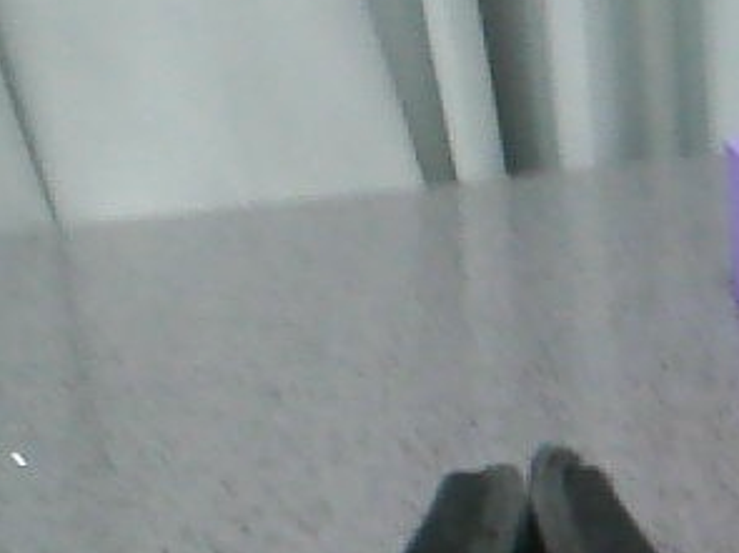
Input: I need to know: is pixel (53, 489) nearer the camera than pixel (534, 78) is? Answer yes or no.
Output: Yes.
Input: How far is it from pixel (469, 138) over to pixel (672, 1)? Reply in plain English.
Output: Measured point to point, pixel (469, 138) and pixel (672, 1) are 135 mm apart.
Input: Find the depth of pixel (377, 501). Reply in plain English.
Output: From where the picture was taken, pixel (377, 501) is about 347 mm away.
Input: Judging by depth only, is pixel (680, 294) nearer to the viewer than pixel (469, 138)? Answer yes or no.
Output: Yes.
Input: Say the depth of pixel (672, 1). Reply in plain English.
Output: The depth of pixel (672, 1) is 654 mm.
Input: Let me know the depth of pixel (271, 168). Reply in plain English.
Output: From the lens, pixel (271, 168) is about 668 mm away.
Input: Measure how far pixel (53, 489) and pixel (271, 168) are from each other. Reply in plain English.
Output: The straight-line distance between pixel (53, 489) and pixel (271, 168) is 309 mm.
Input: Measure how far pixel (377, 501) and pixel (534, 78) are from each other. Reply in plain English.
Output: The actual distance between pixel (377, 501) and pixel (534, 78) is close to 374 mm.
